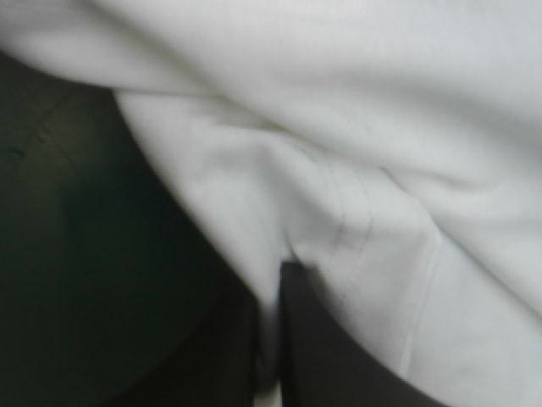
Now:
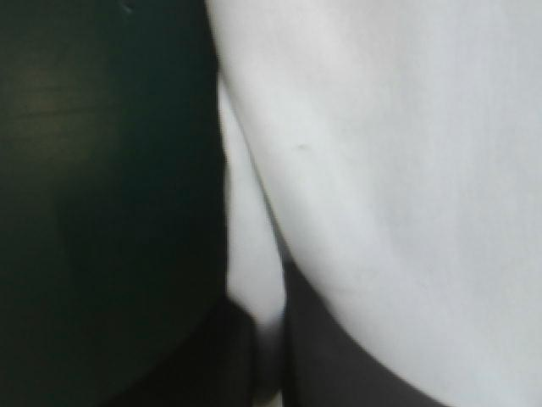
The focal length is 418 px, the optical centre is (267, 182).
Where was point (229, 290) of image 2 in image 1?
on the gripper
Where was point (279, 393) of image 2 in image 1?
on the gripper
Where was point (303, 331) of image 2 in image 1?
on the gripper
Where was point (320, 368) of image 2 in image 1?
on the gripper
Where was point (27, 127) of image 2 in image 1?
out of view
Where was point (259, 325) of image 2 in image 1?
on the gripper
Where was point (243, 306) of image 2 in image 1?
on the gripper
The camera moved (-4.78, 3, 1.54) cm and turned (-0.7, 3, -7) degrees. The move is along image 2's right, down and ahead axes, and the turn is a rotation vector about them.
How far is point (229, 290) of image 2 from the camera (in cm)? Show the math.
Match in image 1: it moves with the camera, so can't triangulate
Estimated depth ≈ 9.8 cm
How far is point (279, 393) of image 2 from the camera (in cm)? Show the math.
Match in image 1: it moves with the camera, so can't triangulate
Estimated depth ≈ 10.6 cm
